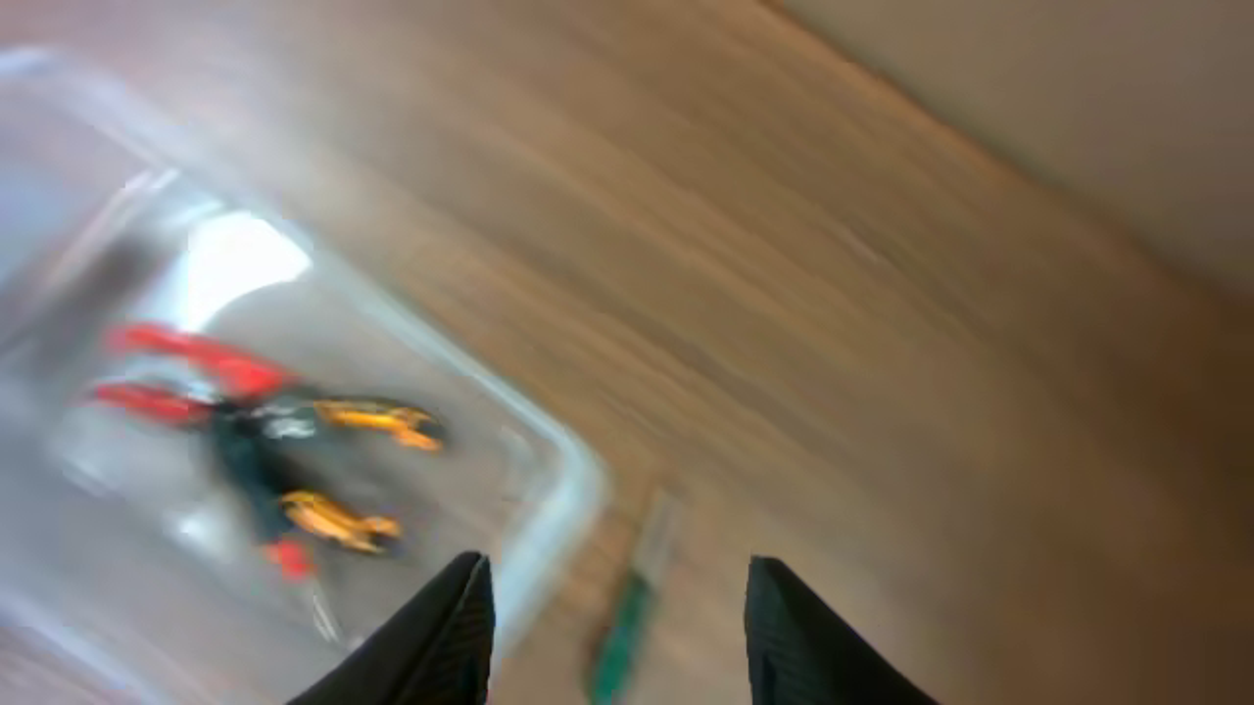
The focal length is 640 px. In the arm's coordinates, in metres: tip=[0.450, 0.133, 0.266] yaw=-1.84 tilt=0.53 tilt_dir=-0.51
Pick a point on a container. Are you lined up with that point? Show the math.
Container: pixel (142, 241)
Where the gripper would land: (555, 451)
Gap right in the picture ≈ -0.234 m
Gap up in the picture ≈ 0.115 m
Picture right, in the arm's axes = (cos(yaw), sin(yaw)) = (cos(-1.84), sin(-1.84)) = (-0.266, -0.964)
Picture up, in the arm's axes = (-sin(yaw), cos(yaw)) = (0.964, -0.266)
Move = gap right × picture right + gap up × picture up = -0.234 × (-0.266, -0.964) + 0.115 × (0.964, -0.266) = (0.173, 0.195) m
Target = tip + move = (0.450, 0.133) + (0.173, 0.195) = (0.623, 0.328) m
Distance to move = √(0.173² + 0.195²) = 0.261 m
Lined up (within 0.02 m)? 0.261 ≥ 0.02, so no
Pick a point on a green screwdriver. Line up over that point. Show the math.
Green screwdriver: pixel (620, 647)
Where the gripper would land: (555, 451)
Gap right in the picture ≈ 0.038 m
Gap up in the picture ≈ -0.113 m
Picture right, in the arm's axes = (cos(yaw), sin(yaw)) = (cos(-1.84), sin(-1.84)) = (-0.266, -0.964)
Picture up, in the arm's axes = (-sin(yaw), cos(yaw)) = (0.964, -0.266)
Move = gap right × picture right + gap up × picture up = 0.038 × (-0.266, -0.964) + (-0.113) × (0.964, -0.266) = (-0.119, -0.007) m
Target = tip + move = (0.450, 0.133) + (-0.119, -0.007) = (0.331, 0.126) m
Distance to move = √((-0.119)² + (-0.007)²) = 0.119 m
Already lined up (within 0.02 m)? 0.119 ≥ 0.02, so no
